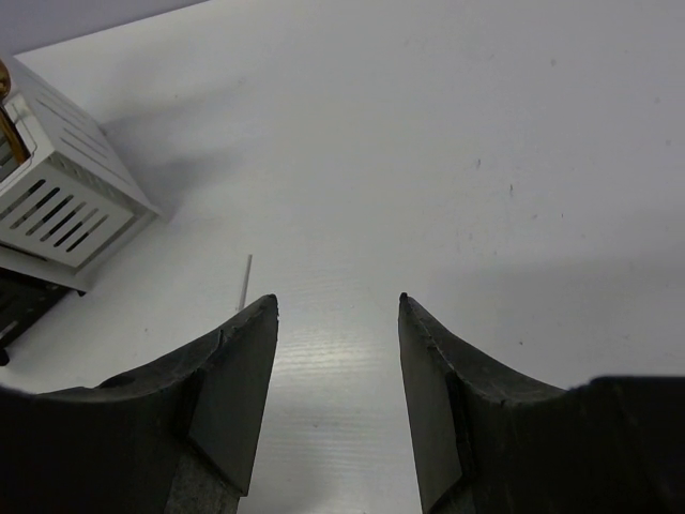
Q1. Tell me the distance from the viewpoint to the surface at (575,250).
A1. About 12.3 in

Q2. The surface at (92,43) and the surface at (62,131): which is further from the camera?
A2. The surface at (92,43)

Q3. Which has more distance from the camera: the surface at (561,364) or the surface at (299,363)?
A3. The surface at (299,363)

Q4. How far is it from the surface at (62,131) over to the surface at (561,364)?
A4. About 17.1 in

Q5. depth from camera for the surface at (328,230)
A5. About 14.6 in

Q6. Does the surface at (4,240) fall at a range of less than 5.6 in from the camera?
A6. No

